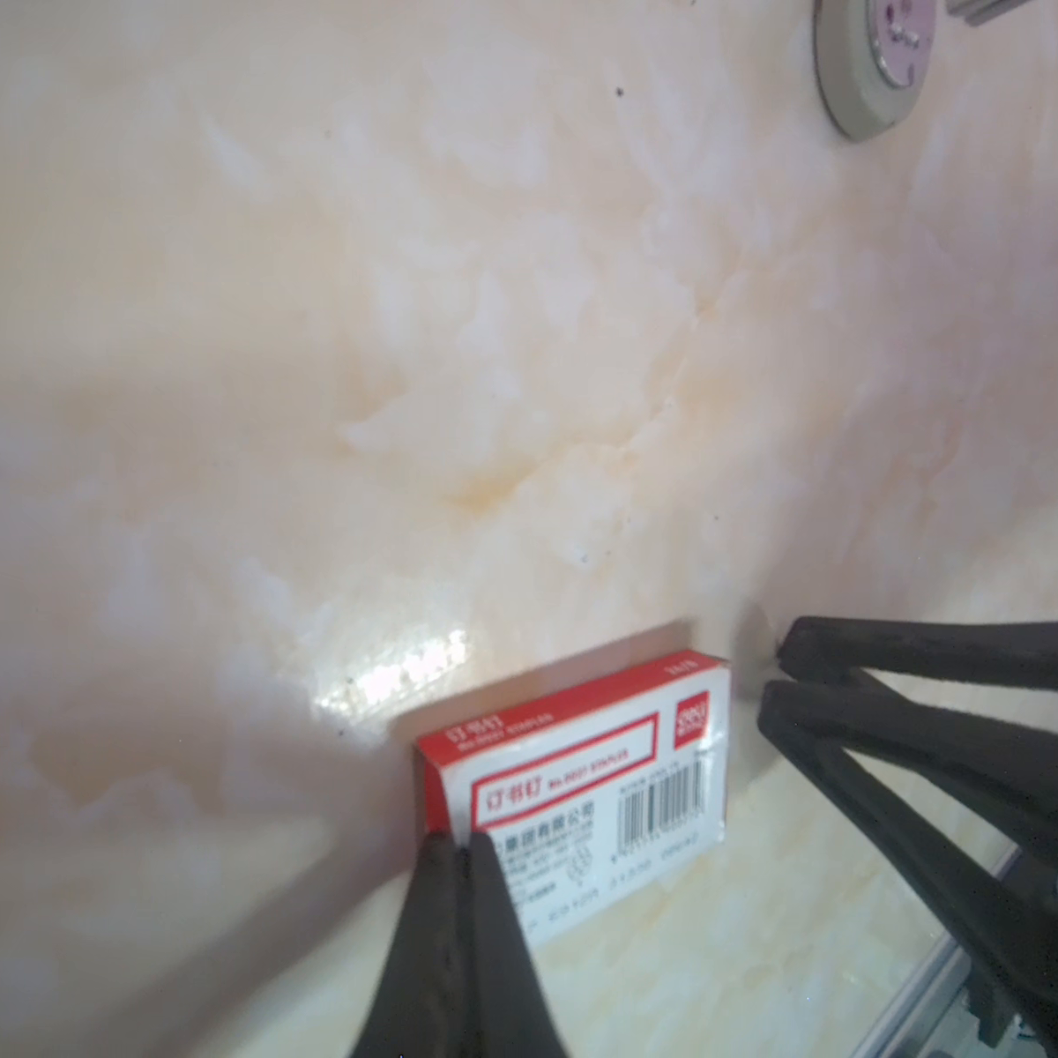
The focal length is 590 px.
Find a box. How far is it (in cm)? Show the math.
Pixel: (590, 777)
Edge pixels: (558, 693), (624, 895)
Size in pixels = sqrt((624 - 558)**2 + (895 - 693)**2) = 213 px
Actual size ~ 4.0 cm
Distance = focal length * actual size / size in pixels = 590 * 4.0 / 213 = 11.1 cm
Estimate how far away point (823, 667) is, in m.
0.15
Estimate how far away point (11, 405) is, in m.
0.06
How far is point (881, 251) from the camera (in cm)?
15.5
